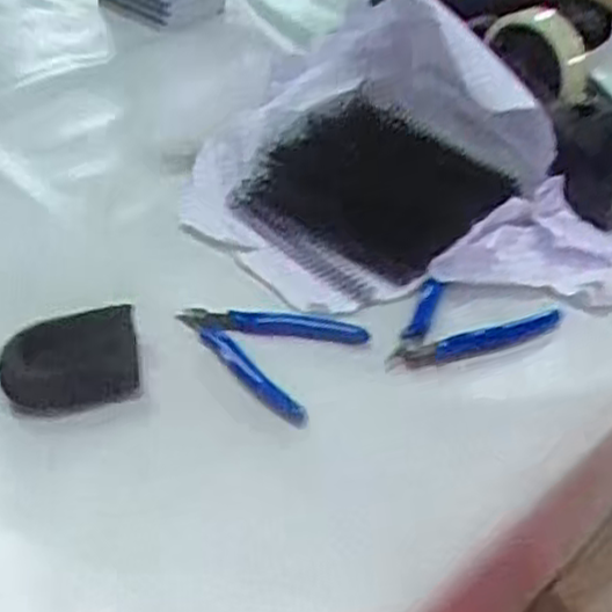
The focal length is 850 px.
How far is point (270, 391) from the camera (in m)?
0.55
